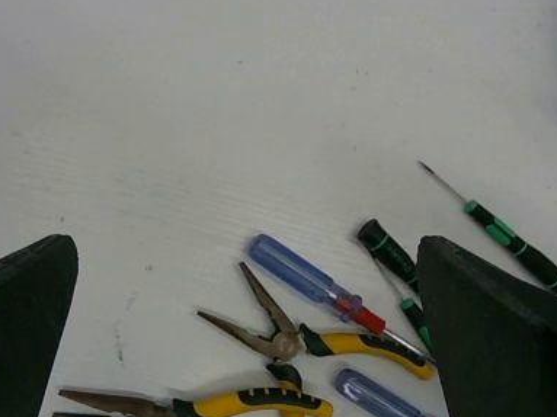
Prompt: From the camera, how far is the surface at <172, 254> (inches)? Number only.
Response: 14.1

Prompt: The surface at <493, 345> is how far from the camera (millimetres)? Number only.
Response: 102

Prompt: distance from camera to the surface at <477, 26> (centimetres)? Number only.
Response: 44.3

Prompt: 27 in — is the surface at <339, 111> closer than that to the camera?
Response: yes

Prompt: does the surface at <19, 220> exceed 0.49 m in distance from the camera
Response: no

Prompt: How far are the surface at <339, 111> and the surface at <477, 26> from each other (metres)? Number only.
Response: 0.142

